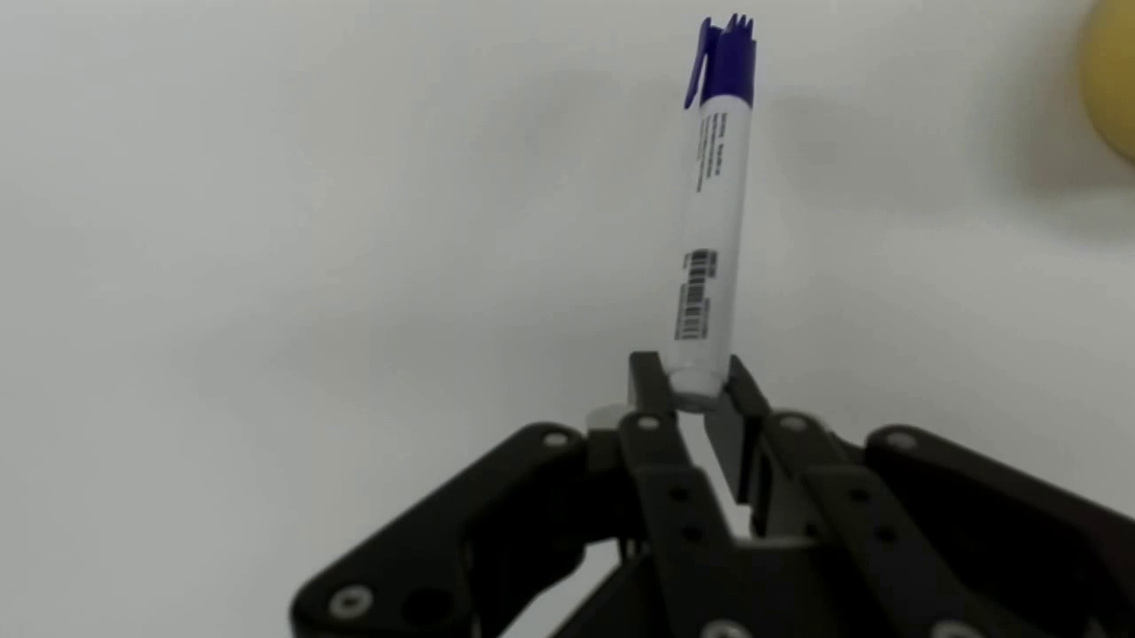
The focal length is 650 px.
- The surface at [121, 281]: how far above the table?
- 0.0 cm
